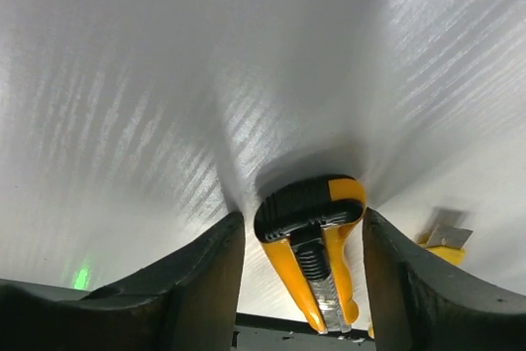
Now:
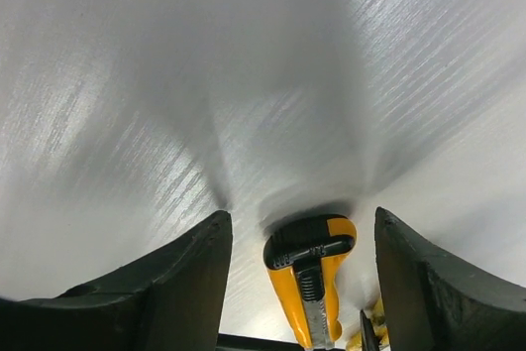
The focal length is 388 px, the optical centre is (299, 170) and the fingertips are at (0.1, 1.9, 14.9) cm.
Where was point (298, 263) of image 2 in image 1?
[295, 235]
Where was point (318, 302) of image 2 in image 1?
[326, 281]
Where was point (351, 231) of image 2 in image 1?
[359, 195]
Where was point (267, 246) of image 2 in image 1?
[258, 215]
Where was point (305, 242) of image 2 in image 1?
[302, 209]
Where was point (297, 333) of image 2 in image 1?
[307, 314]
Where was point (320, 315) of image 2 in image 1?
[331, 295]
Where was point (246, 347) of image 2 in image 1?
[256, 325]
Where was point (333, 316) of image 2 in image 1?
[346, 296]
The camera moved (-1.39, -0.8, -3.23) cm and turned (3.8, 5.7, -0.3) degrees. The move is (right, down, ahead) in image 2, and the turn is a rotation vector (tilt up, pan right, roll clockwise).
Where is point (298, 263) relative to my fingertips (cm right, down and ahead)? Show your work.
In image 1: (295, 235)
Lens distortion: small
Corrected for the turn = (295, 235) rotated by (-3.8, -5.7, 0.3) degrees = (255, 262)
Parallax in x = 255 - 298 = -43 px
Pixels from centre = 255 - 299 = -44 px
Depth = (focal length * move right - pixels from centre * move ahead) / parallax = (388 * (-1.39) - (-44) * (-3.23)) / (-43) = (-539.32 - 142.12) / (-43) = -681.44 / (-43) = 15.8 cm
Right of the camera = (x - centre x) * depth / focal length = (298 - 299) * 15.8 / 388 = 0.0 cm
Down from the camera = (y - centre y) * depth / focal length = (263 - 170) * 15.8 / 388 = 3.8 cm
Offset = (right, down, depth) - fingertips = (0.0, 3.8, 15.8) - (0.1, 1.9, 14.9) = (-0.1, 1.9, 0.9) cm
Is that point where the fingertips would close? no
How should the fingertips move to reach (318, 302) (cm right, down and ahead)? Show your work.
In image 1: (326, 281)
Lens distortion: small
Corrected for the turn = (326, 281) rotated by (-3.8, -5.7, 0.3) degrees = (287, 309)
Parallax in x = 287 - 318 = -31 px
Pixels from centre = 287 - 299 = -12 px
Depth = (focal length * move right - pixels from centre * move ahead) / parallax = (388 * (-1.39) - (-12) * (-3.23)) / (-31) = (-539.32 - 38.76) / (-31) = -578.08 / (-31) = 18.6 cm
Right of the camera = (x - centre x) * depth / focal length = (318 - 299) * 18.6 / 388 = 0.9 cm
Down from the camera = (y - centre y) * depth / focal length = (302 - 170) * 18.6 / 388 = 6.3 cm
Offset = (right, down, depth) - fingertips = (0.9, 6.3, 18.6) - (0.1, 1.9, 14.9) = (0.8, 4.4, 3.7) cm
Is that point where the fingertips would close? no
